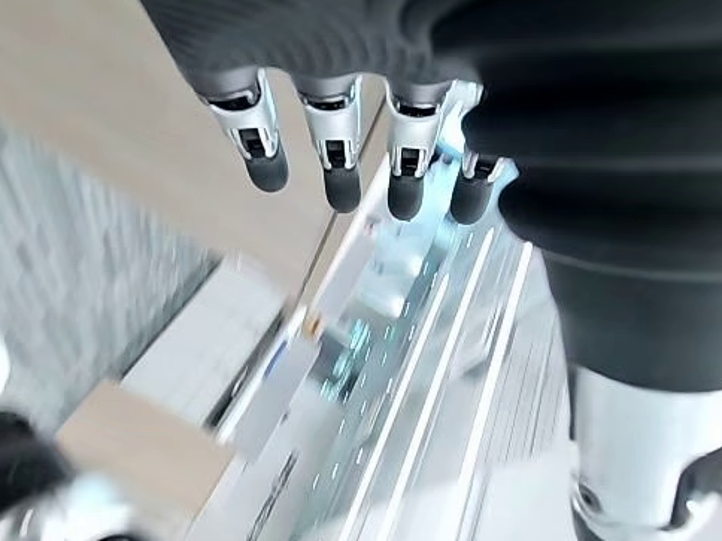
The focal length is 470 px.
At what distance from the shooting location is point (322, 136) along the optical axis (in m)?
0.168

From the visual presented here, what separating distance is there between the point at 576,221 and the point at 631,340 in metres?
0.020

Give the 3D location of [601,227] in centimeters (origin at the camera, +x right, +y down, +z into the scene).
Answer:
(3.1, -0.5, 6.0)

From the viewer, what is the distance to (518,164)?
68mm

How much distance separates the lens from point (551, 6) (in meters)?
0.052

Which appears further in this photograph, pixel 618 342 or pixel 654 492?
pixel 654 492

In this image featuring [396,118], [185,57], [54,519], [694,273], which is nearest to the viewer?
[694,273]

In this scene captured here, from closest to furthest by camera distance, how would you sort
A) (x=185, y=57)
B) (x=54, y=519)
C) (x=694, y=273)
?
1. (x=694, y=273)
2. (x=185, y=57)
3. (x=54, y=519)

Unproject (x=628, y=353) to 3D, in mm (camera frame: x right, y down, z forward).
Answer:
(39, 12, 67)

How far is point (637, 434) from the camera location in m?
0.068

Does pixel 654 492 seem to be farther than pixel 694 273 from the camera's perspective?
Yes

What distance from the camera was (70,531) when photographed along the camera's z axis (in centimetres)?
18.7

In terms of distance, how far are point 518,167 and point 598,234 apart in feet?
0.055

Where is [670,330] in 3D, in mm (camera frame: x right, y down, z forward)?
(43, 8, 63)

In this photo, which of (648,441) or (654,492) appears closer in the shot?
(648,441)

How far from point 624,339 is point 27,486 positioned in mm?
233

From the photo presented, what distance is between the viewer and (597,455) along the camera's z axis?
0.093 metres

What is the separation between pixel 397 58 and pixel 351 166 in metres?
0.110

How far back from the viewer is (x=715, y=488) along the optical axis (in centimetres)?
8.8

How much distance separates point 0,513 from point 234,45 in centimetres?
20.5

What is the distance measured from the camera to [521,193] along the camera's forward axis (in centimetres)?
7.2

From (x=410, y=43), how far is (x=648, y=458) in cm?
7.0

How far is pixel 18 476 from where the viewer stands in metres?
0.196
